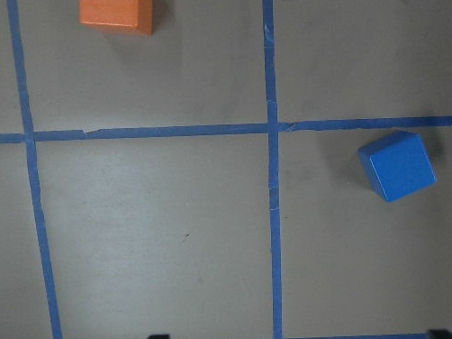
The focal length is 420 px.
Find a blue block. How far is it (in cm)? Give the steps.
Position in the image: (395, 162)
Endpoints: (385, 137), (409, 193)
Apparent size = sqrt((409 - 385)^2 + (193 - 137)^2) = 61 px
Real size: about 5.8 cm
Depth = focal length * real size / apparent size = 420 * 5.8 / 61 = 39.9 cm
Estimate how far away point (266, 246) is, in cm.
44.6
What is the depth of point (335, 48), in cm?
40.4
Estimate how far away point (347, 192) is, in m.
0.434
